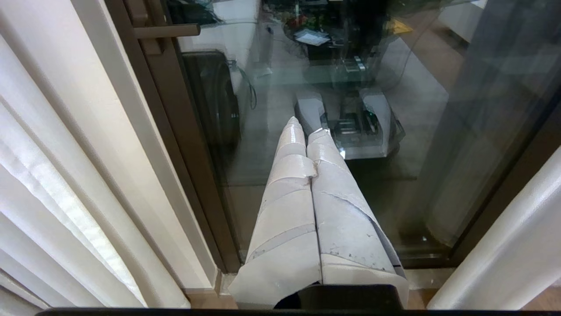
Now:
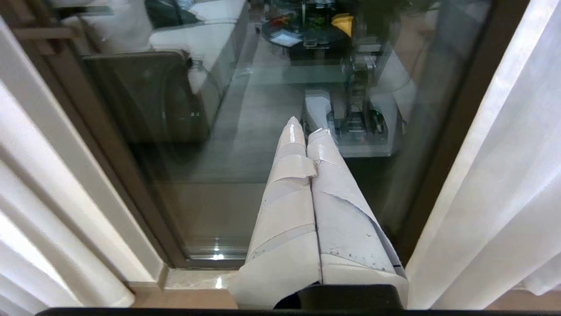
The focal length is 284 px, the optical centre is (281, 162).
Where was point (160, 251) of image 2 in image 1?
[217, 256]
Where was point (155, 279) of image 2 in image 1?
[212, 285]
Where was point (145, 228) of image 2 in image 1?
[206, 233]
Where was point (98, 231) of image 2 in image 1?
[171, 237]
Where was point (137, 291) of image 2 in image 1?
[192, 298]
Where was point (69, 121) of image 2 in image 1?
[156, 124]
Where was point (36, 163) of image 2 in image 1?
[129, 168]
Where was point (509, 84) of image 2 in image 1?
out of view
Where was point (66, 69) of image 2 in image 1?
[165, 70]
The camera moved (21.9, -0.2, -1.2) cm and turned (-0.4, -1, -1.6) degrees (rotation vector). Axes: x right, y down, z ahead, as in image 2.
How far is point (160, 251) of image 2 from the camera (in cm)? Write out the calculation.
In image 1: (217, 256)
Lens distortion: small
Without the rotation = (217, 256) rotated by (0.4, 1, 1.6) degrees = (220, 252)
Parallax in x = 220 - 160 = 60 px
Pixels from centre = 220 - 281 = -61 px
Depth = (focal length * move right - pixels from centre * move ahead) / parallax = (284 * 21.9 - (-61) * (-1.2)) / 60 = (6219.6 - 73.2) / 60 = 6146.4 / 60 = 102.4 cm
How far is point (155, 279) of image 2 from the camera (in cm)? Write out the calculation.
In image 1: (212, 285)
Lens distortion: small
Without the rotation = (212, 285) rotated by (0.4, 1, 1.6) degrees = (214, 280)
Parallax in x = 214 - 155 = 59 px
Pixels from centre = 214 - 281 = -67 px
Depth = (focal length * move right - pixels from centre * move ahead) / parallax = (284 * 21.9 - (-67) * (-1.2)) / 59 = (6219.6 - 80.4) / 59 = 6139.2 / 59 = 104.1 cm
